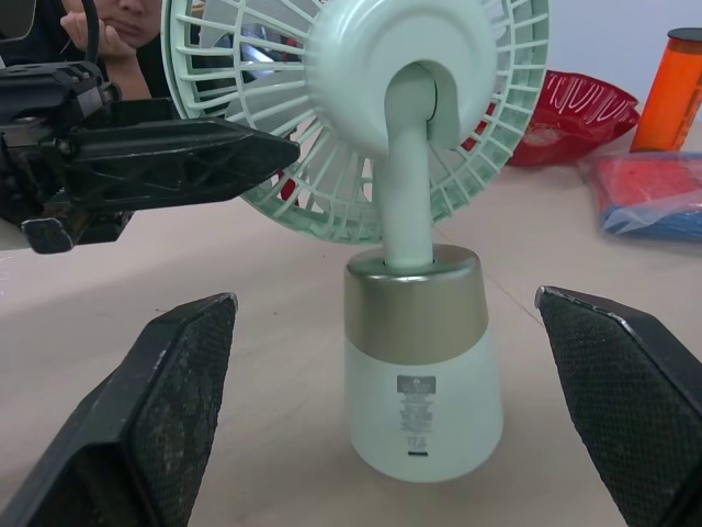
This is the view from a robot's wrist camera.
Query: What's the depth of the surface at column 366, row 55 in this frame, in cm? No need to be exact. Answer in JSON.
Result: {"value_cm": 12}
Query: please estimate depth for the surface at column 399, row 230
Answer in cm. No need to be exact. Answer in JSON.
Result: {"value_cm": 16}
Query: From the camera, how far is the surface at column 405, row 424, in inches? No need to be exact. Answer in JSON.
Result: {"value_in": 7}
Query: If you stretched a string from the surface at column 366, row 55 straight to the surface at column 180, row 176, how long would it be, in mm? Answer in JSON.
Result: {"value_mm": 68}
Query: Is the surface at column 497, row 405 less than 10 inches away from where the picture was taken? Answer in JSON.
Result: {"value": true}
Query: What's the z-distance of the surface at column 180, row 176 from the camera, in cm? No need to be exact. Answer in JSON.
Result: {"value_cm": 14}
